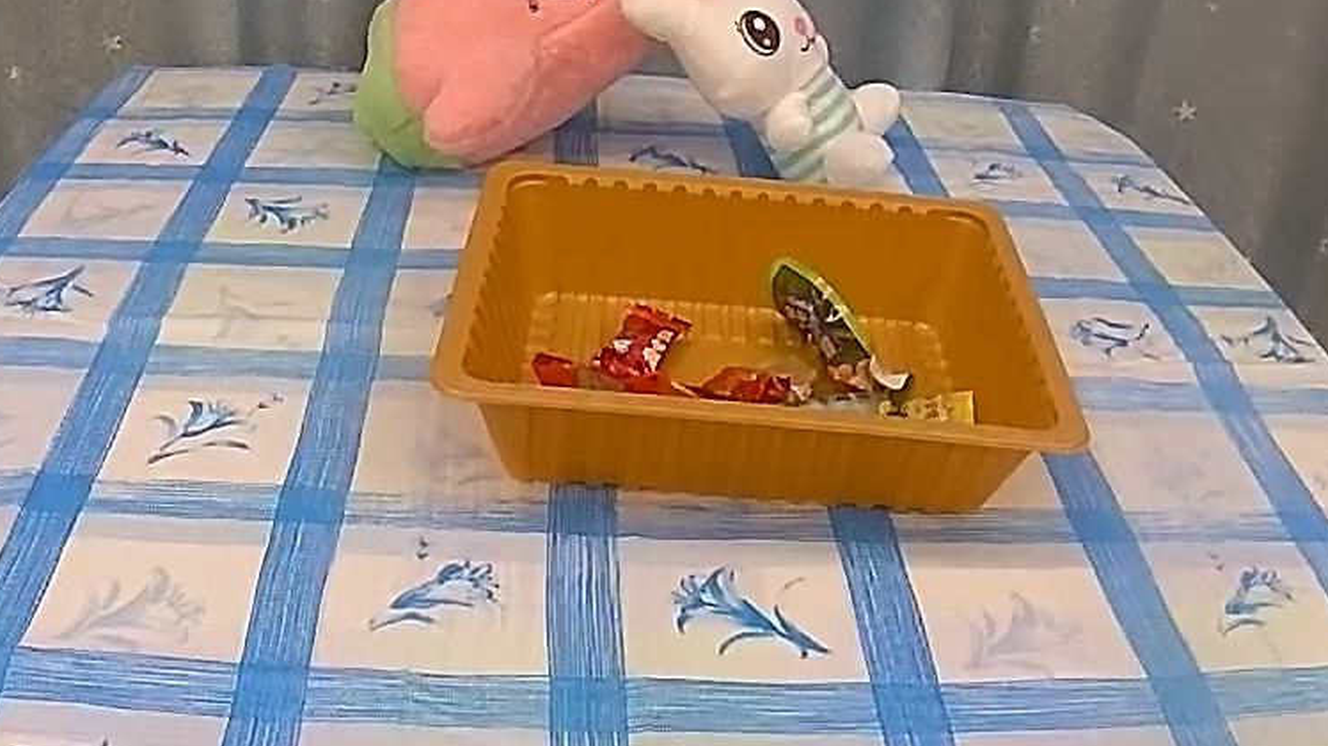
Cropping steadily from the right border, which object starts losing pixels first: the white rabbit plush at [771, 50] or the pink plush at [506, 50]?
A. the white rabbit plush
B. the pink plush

A

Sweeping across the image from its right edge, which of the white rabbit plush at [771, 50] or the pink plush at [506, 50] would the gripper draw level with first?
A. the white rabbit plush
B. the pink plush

A

